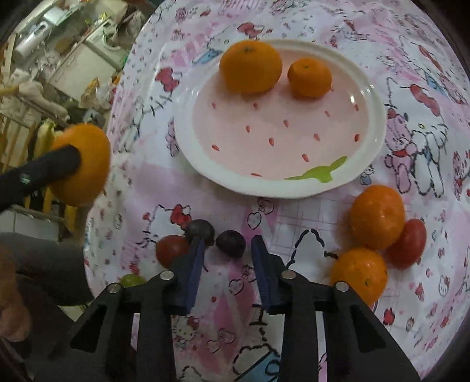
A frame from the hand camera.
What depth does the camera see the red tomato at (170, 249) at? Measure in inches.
The depth is 5.2 inches.
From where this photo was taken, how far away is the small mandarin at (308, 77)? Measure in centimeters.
I'd say 12.5 centimeters.
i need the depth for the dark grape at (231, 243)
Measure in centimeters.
12.7 centimeters from the camera.
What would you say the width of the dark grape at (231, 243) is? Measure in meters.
It measures about 0.022 meters.
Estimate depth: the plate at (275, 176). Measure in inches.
Approximately 5.2 inches.
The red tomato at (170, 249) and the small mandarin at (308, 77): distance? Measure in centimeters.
Estimated: 18.9 centimeters.
